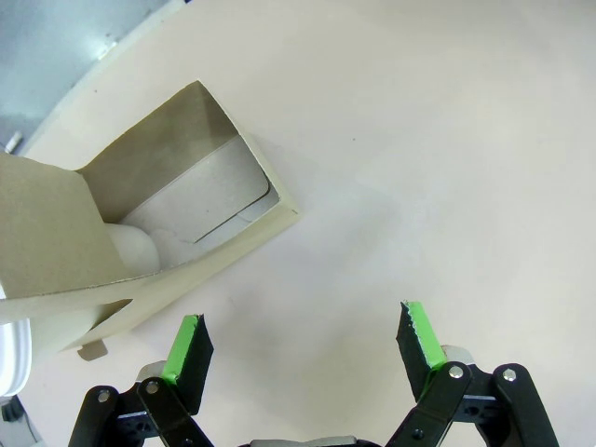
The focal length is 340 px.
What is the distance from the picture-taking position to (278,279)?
24.2 cm

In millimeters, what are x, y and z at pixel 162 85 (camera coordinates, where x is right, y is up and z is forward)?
(-122, 130, 270)

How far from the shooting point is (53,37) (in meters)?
1.384

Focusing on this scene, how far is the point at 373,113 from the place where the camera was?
0.794ft

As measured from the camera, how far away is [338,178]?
242mm

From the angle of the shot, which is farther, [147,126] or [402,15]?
[402,15]

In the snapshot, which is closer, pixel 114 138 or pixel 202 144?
pixel 202 144

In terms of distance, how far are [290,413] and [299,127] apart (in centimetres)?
21.9

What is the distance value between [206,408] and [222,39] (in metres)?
0.318

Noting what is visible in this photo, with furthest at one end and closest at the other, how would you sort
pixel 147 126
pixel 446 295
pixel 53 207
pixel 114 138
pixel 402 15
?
pixel 114 138 > pixel 402 15 > pixel 446 295 > pixel 147 126 > pixel 53 207

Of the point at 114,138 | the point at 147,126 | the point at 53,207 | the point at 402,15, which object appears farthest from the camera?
the point at 114,138

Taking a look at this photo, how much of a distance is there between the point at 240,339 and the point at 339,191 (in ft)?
0.434

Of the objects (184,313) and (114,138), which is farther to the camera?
(114,138)

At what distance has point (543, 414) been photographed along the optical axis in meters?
0.068

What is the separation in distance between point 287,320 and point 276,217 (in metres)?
0.084

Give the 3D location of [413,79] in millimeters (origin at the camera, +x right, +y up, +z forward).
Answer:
(92, 118, 239)

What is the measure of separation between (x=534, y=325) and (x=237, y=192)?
256 millimetres

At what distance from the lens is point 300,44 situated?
10.04 inches

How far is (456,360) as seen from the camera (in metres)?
0.097

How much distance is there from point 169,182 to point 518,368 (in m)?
0.257

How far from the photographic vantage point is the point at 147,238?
0.250 meters

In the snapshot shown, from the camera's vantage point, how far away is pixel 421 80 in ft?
0.783

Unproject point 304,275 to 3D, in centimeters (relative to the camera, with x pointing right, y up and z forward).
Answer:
(0.5, -3.3, 24.0)
